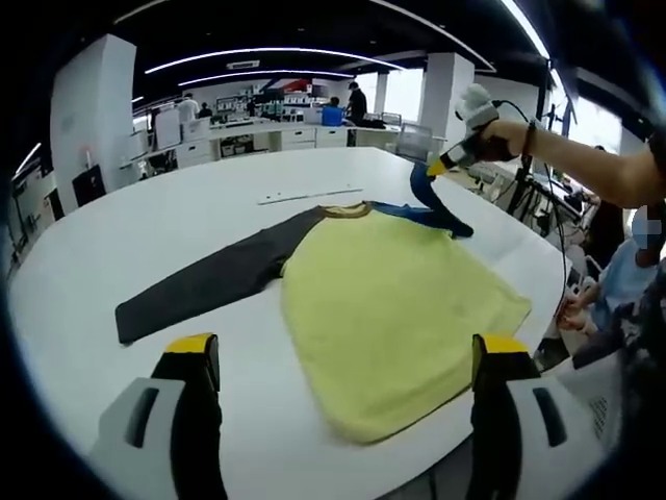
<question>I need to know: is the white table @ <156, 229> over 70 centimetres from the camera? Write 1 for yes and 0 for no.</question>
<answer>0</answer>
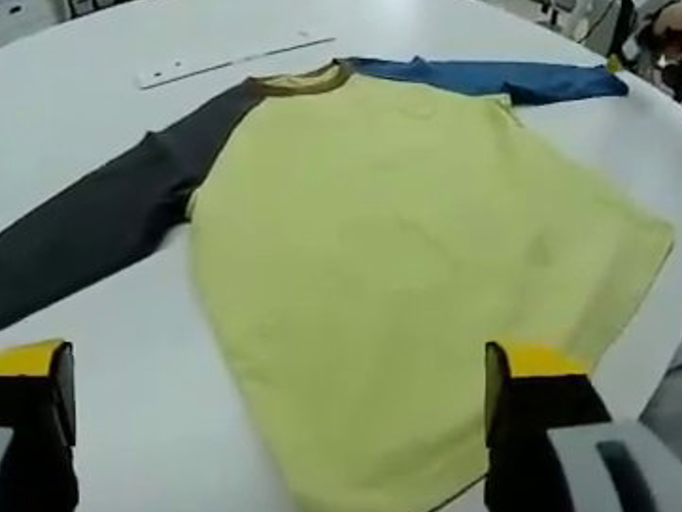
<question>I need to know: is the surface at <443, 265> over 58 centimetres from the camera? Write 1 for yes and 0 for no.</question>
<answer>0</answer>
